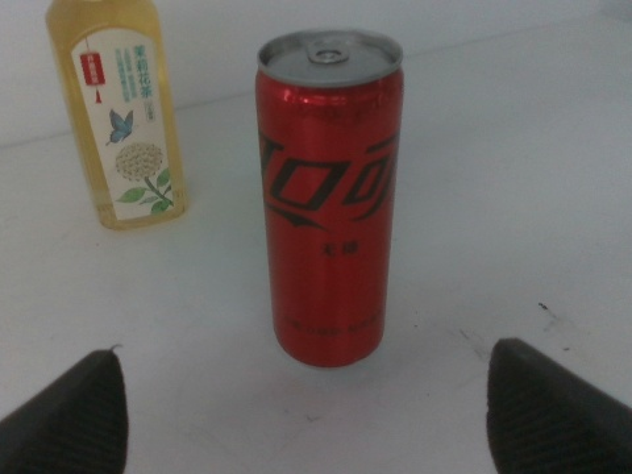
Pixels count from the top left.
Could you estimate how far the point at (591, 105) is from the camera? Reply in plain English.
The distance between the camera and the point at (591, 105) comes out to 21.1 inches.
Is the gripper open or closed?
Open
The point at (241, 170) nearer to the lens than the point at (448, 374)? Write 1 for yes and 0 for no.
0
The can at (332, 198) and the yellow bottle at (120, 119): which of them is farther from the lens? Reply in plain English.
Ranking the can at (332, 198) and the yellow bottle at (120, 119) by depth, the farther comes out as the yellow bottle.
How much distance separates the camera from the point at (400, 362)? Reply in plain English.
The point at (400, 362) appears at a camera distance of 11.5 inches.
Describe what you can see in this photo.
A tall red drink can with black Chinese lettering stands upright on a plain white surface, with a clear bottle of yellow drink behind it to the left. The bottle's label shows a blue butterfly and a pale flower with green leaves. Two dark, blurry gripper fingers show at the lower left and lower right edges.
